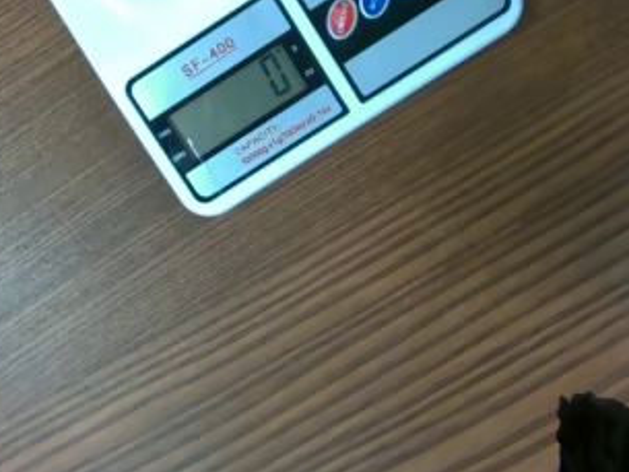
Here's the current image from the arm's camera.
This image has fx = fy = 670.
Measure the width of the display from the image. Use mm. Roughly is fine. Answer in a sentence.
The display measures 20mm across.
